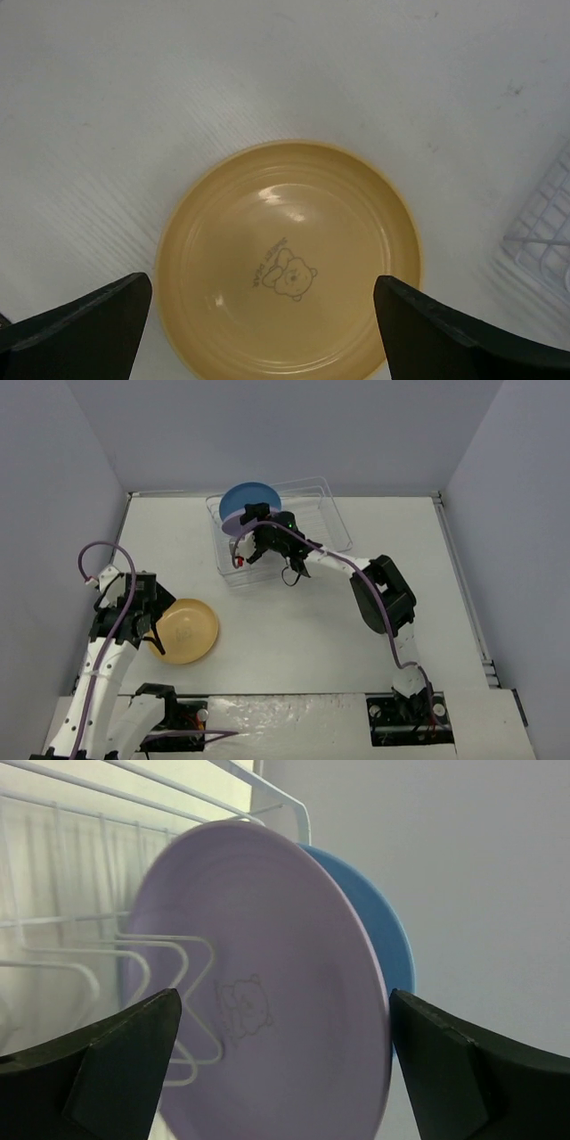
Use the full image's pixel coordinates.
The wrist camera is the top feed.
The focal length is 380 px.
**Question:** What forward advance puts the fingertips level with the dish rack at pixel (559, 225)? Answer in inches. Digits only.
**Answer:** 5.5

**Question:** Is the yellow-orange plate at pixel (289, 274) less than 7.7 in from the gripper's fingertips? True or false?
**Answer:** True.

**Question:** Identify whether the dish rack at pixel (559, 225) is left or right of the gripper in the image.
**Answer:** right

